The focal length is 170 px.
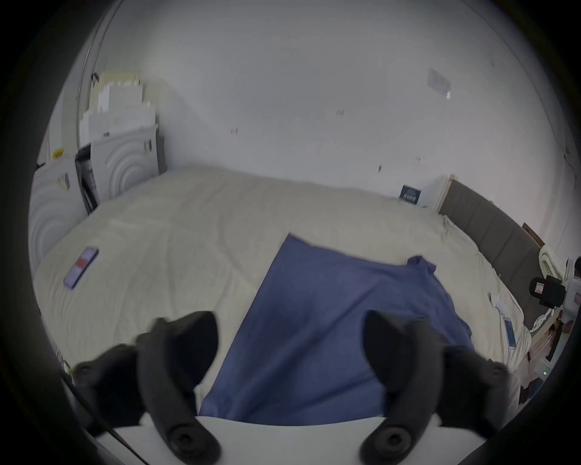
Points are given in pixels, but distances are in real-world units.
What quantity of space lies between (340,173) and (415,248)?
2.258 ft

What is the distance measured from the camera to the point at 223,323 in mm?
270

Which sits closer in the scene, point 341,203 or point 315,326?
point 315,326

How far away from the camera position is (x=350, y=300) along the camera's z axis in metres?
0.343

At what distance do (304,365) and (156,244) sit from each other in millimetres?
466

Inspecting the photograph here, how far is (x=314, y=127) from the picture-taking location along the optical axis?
35.65 inches

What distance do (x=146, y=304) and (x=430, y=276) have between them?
0.737 meters

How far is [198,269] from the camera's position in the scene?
1.170 feet

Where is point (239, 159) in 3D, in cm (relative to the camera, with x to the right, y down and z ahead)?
(-34.3, -49.0, 105.5)

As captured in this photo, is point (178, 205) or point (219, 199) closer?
point (178, 205)

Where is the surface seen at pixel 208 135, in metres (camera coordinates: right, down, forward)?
(-0.566, -0.669, 0.967)

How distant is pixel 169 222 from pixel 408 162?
53.89 inches

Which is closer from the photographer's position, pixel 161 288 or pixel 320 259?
pixel 161 288

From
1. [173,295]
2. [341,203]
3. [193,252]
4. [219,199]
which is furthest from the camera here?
[341,203]

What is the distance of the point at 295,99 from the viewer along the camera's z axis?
817mm

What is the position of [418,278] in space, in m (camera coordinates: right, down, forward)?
(0.358, 0.130, 0.387)

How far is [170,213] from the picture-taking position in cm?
51.3

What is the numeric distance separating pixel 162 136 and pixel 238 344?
150.9 centimetres

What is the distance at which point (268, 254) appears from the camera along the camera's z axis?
437 mm

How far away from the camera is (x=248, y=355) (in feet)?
0.755

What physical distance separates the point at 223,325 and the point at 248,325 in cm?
4.5

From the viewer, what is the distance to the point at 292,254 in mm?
438

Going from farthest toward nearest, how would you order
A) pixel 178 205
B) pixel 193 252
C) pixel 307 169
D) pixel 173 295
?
pixel 307 169
pixel 178 205
pixel 193 252
pixel 173 295
